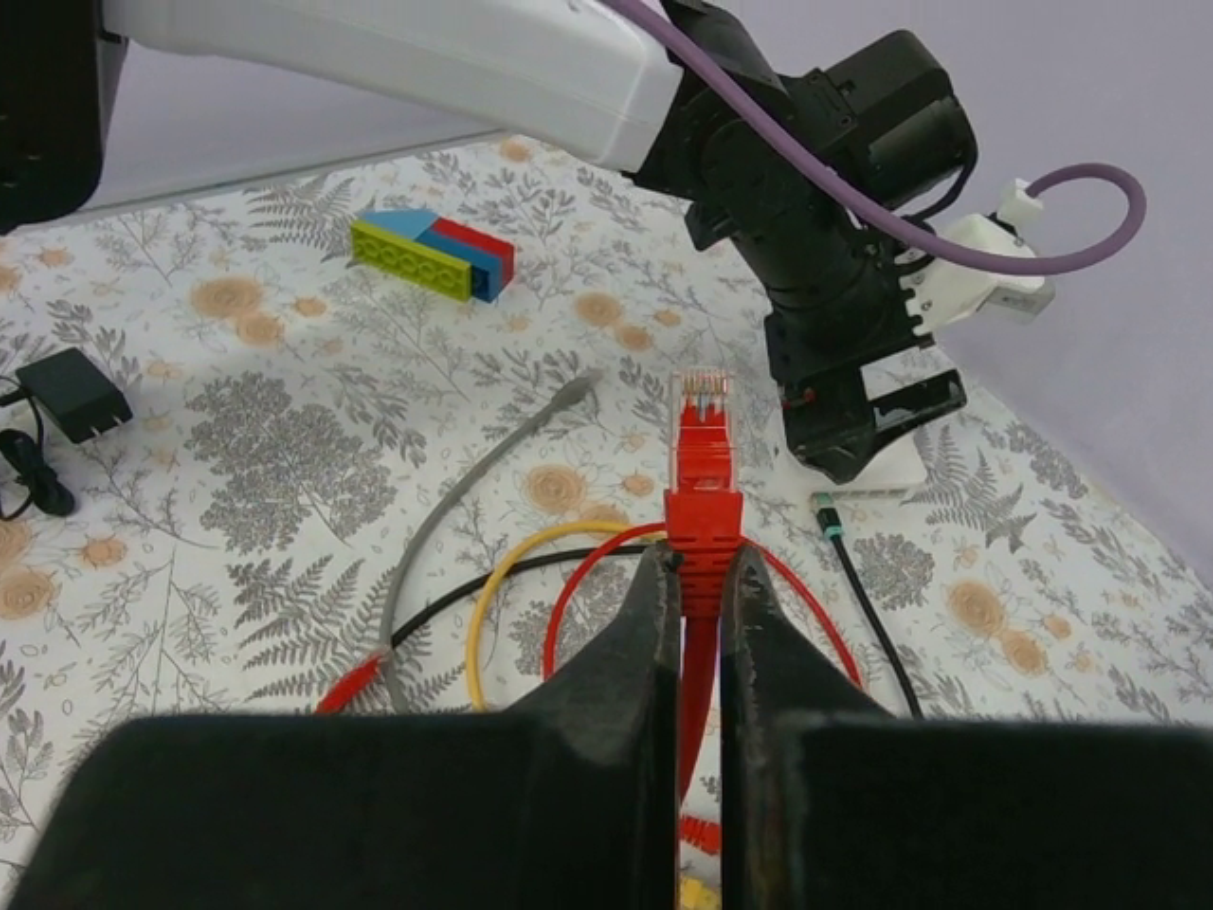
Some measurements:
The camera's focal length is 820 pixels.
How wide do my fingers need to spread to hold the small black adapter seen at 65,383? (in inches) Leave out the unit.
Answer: 1.4
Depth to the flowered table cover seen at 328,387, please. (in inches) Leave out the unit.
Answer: 21.5
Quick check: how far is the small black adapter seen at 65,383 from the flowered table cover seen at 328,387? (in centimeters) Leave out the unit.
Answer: 14.2
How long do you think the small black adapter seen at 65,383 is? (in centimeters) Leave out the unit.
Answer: 5.5
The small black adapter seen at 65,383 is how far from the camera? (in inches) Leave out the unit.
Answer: 18.7
